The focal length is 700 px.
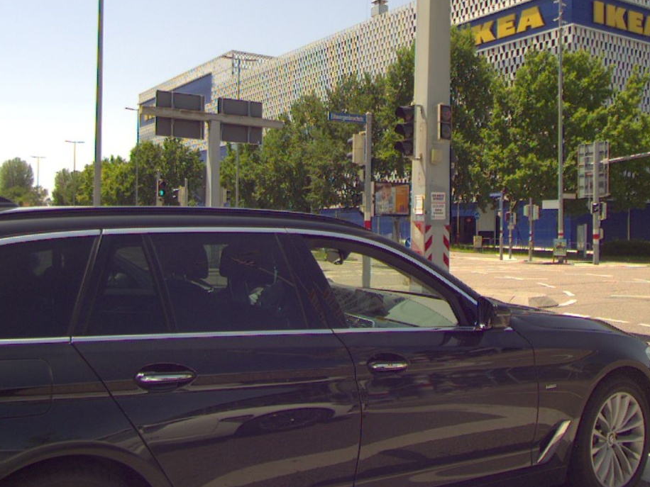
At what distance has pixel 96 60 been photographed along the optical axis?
73.6 ft

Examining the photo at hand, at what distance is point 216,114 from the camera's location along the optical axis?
2788 cm

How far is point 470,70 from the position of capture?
62.7 m

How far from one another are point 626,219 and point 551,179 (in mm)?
26242

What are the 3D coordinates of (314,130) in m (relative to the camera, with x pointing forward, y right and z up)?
(79.69, -1.44, 12.41)

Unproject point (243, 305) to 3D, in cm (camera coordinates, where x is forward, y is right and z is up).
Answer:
(396, -47, -34)

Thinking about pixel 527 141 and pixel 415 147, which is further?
pixel 527 141

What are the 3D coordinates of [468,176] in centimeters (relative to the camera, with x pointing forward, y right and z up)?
(5806, 1154, 530)

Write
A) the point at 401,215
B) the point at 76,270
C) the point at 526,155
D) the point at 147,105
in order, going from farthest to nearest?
the point at 526,155 > the point at 147,105 > the point at 401,215 > the point at 76,270

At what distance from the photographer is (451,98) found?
6401 centimetres

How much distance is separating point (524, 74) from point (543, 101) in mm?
2996

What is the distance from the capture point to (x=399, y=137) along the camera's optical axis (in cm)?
1136

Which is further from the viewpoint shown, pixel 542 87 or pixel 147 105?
pixel 542 87

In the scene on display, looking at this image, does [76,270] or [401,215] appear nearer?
[76,270]

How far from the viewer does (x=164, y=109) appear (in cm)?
2670

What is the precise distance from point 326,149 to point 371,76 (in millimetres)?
10841

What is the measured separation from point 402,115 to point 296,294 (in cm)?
759

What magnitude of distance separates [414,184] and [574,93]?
1824 inches

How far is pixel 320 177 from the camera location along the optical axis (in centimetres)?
7070

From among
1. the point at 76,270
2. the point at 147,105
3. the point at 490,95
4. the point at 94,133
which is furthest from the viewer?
the point at 490,95

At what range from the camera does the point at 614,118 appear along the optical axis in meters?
50.9

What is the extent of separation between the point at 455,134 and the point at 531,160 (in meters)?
8.17

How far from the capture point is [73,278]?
7.63 feet
